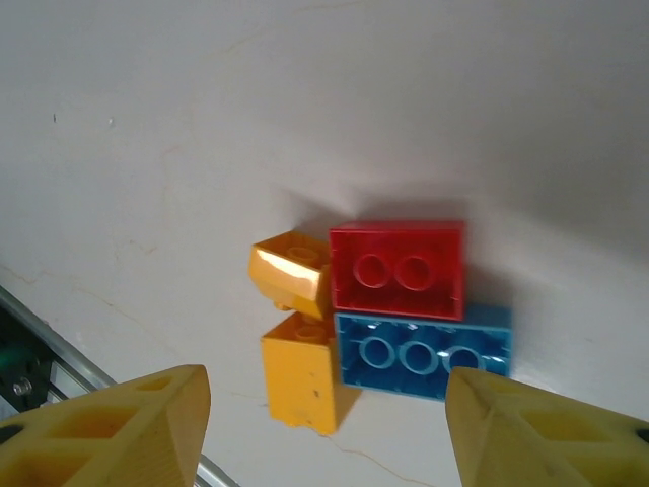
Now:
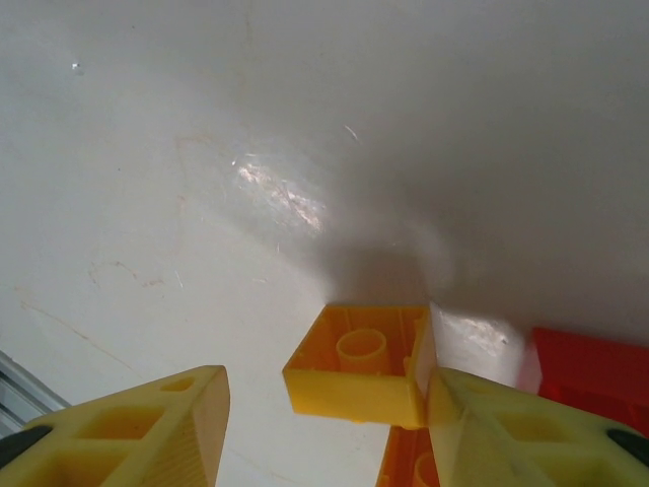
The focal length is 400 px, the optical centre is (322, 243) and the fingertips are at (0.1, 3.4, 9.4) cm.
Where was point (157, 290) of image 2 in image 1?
[155, 255]
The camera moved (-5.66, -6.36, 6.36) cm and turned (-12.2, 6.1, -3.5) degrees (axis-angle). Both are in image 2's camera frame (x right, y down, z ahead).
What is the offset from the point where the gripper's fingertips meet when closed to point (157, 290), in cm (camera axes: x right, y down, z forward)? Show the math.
In image 1: (155, 255)
Lens distortion: small
Corrected for the turn = (155, 255) rotated by (12.2, -6.1, 3.5) degrees = (101, 155)
Parallax in y = 155 − 290 = -135 px
Pixels from centre = 155 − 243 = -88 px
Depth = (focal length × move down − pixels from centre × move ahead) ÷ parallax = (400 × (-6.36) − (-88) × 6.36) ÷ (-135) = (-2544 − (-559.68)) ÷ (-135) = -1984.32 ÷ (-135) = 14.7 cm
Right of the camera = (x − centre x) × depth ÷ focal length = (157 − 322) × 14.7 ÷ 400 = -6.1 cm
Down from the camera = (y − centre y) × depth ÷ focal length = (290 − 243) × 14.7 ÷ 400 = 1.7 cm
From the fingertips = (right, down, depth) − fingertips = (-6.1, 1.7, 14.7) − (0.1, 3.4, 9.4) = (-6.2, -1.7, 5.3) cm
Between the fingers? no
